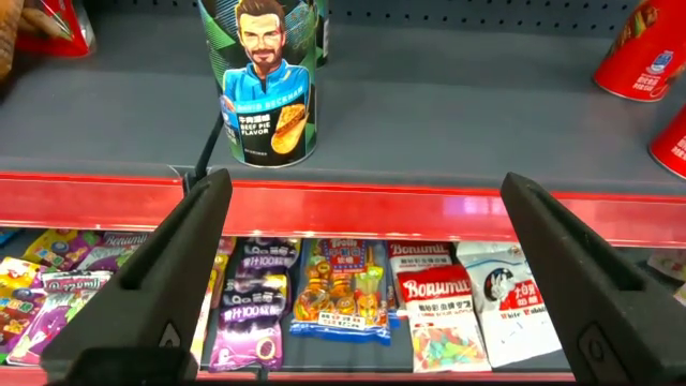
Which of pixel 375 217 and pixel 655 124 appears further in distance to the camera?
pixel 655 124

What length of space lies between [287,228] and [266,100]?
3.58 inches

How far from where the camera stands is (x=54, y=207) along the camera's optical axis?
25.4 cm

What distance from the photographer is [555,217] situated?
0.322 feet

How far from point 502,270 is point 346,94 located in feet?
1.545

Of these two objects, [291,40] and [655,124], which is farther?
[655,124]

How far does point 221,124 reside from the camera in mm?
293

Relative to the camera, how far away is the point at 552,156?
28.0 centimetres

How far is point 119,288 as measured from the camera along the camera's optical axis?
0.245 feet

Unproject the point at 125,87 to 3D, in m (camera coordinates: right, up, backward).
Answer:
(-0.194, 0.101, -0.317)

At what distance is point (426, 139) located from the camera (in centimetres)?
28.5

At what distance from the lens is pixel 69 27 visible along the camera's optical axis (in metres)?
0.346

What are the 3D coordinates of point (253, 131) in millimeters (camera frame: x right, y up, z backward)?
(-57, 44, -230)

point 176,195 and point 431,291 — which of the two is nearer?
point 176,195

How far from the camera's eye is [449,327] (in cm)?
57.8

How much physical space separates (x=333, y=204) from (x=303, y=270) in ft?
1.334

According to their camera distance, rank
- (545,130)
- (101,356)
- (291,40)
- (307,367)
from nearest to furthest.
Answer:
(101,356) → (291,40) → (545,130) → (307,367)

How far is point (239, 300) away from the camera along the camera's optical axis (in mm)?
603

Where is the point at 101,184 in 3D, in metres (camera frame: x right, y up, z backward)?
(-0.170, 0.010, -0.249)

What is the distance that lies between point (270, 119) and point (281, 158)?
1.22 inches

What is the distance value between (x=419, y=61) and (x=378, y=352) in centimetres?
43.5

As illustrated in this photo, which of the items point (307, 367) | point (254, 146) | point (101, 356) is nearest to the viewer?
point (101, 356)

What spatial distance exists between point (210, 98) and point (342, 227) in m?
0.171
